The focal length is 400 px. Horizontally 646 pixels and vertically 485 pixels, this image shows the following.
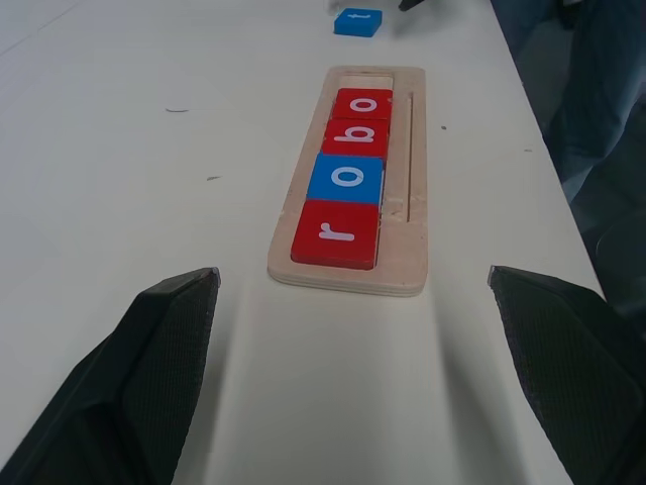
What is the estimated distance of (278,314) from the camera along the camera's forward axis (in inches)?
6.23

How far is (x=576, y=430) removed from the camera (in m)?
0.070

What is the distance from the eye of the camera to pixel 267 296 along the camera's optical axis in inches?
6.45

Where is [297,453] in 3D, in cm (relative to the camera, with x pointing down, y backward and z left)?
(6.6, -12.4, 0.8)

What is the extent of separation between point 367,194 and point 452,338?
74 mm

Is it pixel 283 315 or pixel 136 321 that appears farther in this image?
pixel 283 315

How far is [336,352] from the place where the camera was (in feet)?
0.482

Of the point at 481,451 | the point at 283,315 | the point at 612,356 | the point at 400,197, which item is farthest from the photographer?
the point at 400,197

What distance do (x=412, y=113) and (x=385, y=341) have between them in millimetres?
149

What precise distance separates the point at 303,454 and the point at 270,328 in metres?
0.047

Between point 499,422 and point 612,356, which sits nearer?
point 612,356

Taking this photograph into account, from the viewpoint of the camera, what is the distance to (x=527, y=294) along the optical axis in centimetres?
8.7

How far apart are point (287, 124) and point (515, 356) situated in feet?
0.635

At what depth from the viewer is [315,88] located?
0.892ft

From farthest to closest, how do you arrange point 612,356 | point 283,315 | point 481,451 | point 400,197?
point 400,197 > point 283,315 > point 481,451 > point 612,356

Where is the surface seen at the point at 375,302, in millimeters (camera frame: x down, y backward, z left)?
(24, -160, -21)

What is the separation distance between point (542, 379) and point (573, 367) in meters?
0.011

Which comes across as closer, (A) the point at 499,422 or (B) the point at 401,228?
(A) the point at 499,422

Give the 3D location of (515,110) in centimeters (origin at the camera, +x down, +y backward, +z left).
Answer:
(-8.3, -24.7, -12.0)

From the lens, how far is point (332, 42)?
31.8 centimetres

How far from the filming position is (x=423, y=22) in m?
0.338

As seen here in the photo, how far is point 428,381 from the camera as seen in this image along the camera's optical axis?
138 millimetres

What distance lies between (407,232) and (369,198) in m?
0.023
